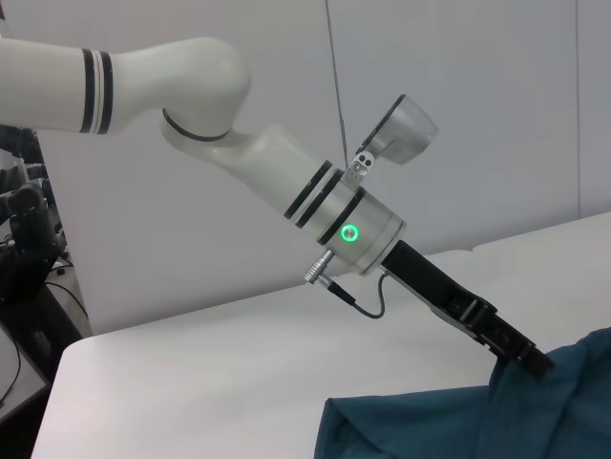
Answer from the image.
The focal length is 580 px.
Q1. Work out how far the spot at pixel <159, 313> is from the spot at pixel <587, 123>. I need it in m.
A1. 0.690m

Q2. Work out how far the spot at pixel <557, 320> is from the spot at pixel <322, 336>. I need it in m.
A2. 0.257m

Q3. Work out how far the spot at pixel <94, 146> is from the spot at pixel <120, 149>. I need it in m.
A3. 0.030m

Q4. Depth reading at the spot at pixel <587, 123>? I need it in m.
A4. 0.884m

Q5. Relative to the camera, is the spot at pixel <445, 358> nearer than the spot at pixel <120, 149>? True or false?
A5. true

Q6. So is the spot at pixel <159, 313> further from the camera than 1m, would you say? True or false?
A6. false

